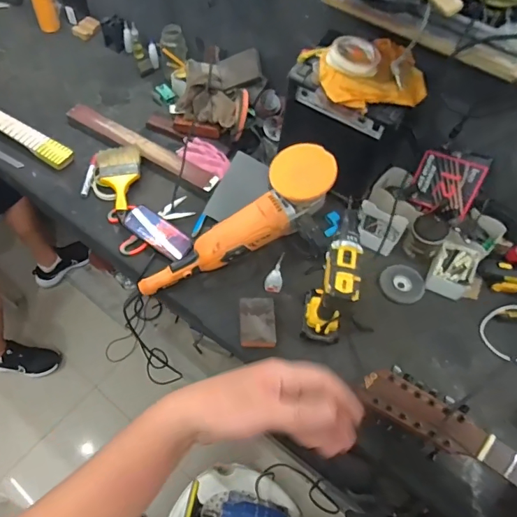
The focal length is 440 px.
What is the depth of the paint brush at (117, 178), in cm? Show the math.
Edge pixels: (118, 147), (118, 212)
Physical size parallel to the image plane ~ 16.1 cm
Apparent size = 212 - 147 = 65 px
Distance = focal length * physical size / apparent size = 440 * 16.1 / 65 = 109.0 cm
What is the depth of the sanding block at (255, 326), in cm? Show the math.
Edge pixels: (258, 297), (258, 348)
Physical size parallel to the image plane ~ 10.4 cm
Apparent size = 348 - 297 = 51 px
Distance = focal length * physical size / apparent size = 440 * 10.4 / 51 = 89.7 cm
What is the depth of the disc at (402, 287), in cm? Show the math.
Edge pixels: (378, 284), (424, 284)
Physical size parallel to the image plane ~ 9.9 cm
Apparent size = 424 - 378 = 46 px
Distance = focal length * physical size / apparent size = 440 * 9.9 / 46 = 94.7 cm
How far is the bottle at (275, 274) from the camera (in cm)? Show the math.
Edge pixels: (282, 252), (279, 293)
Physical size parallel to the image plane ~ 8.4 cm
Apparent size = sqrt((282 - 279)**2 + (293 - 252)**2) = 41 px
Distance = focal length * physical size / apparent size = 440 * 8.4 / 41 = 90.1 cm
